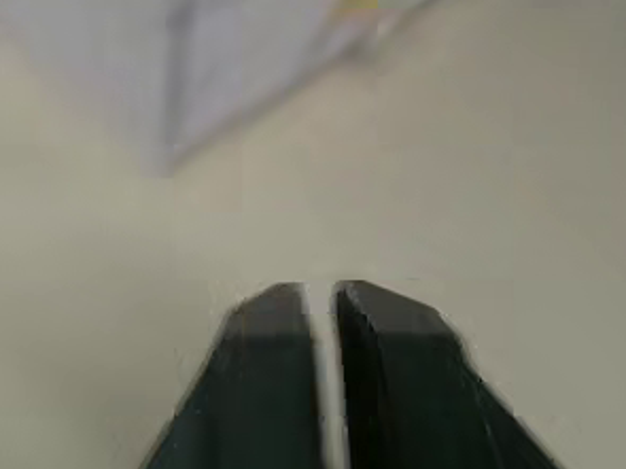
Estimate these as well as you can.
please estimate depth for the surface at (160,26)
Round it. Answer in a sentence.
The surface at (160,26) lies at roughly 22 cm from the camera.

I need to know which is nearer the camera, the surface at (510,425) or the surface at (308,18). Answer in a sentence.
Of the surface at (510,425) and the surface at (308,18), nearest the camera position is the surface at (510,425).

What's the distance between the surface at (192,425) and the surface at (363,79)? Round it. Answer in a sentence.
Going straight from the surface at (192,425) to the surface at (363,79) covers 26 cm.

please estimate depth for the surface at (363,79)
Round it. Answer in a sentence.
The range from the camera to the surface at (363,79) is 32 cm.

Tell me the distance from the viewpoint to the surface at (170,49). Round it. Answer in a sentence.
The estimated depth of the surface at (170,49) from the camera is 22 cm.

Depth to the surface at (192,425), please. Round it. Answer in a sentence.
The camera sees the surface at (192,425) at a depth of 7 cm.

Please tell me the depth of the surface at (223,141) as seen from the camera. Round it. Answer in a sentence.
The surface at (223,141) appears at a camera distance of 28 cm.

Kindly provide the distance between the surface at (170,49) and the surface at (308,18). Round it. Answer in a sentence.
A string stretched from the surface at (170,49) to the surface at (308,18) would measure 6 cm.

